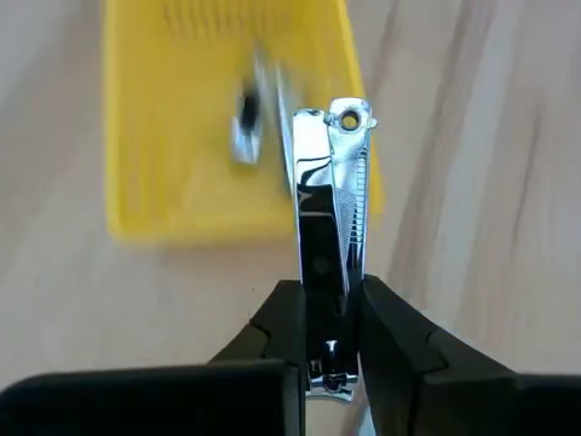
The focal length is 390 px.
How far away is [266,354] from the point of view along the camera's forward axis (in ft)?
0.21

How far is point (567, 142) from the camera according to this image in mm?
249

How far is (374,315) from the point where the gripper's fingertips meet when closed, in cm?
2.8

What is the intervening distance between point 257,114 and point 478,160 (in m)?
0.14

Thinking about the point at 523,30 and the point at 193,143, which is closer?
the point at 193,143

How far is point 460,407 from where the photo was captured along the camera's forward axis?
49 millimetres

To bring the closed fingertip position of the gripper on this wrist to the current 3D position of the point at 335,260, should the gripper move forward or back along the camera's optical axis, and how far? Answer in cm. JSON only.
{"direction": "back", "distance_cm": 2.3}

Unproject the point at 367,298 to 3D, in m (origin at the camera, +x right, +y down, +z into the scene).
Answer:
(0.018, 0.018, 0.089)

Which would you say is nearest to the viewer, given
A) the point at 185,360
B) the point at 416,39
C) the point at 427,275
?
the point at 185,360

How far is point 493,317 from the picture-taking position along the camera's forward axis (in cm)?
21.3

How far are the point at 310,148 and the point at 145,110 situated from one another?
152 mm

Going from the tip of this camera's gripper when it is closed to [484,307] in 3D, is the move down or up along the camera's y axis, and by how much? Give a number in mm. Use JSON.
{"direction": "down", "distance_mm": 29}

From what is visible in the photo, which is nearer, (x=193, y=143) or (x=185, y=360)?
(x=185, y=360)

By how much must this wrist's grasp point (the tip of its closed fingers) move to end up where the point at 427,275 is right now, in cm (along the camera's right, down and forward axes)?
(6.4, 1.1, 10.5)

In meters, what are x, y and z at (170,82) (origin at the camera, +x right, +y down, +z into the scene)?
(-0.068, -0.076, 0.222)

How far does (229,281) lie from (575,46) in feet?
0.94

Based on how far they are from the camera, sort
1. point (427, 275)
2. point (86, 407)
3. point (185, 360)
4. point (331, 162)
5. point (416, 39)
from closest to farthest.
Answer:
point (86, 407), point (331, 162), point (185, 360), point (427, 275), point (416, 39)

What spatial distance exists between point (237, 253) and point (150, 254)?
4.3 centimetres

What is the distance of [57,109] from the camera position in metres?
0.21

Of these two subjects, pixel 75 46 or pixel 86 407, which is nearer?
pixel 86 407

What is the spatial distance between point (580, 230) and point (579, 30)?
14.9 cm

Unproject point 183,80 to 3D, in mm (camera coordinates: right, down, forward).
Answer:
(-61, -78, 223)

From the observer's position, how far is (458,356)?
0.06 m

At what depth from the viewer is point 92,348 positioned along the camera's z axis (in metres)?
0.18

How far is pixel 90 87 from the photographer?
8.42 inches

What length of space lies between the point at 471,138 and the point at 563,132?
0.07 metres

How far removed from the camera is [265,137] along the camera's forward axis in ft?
0.72
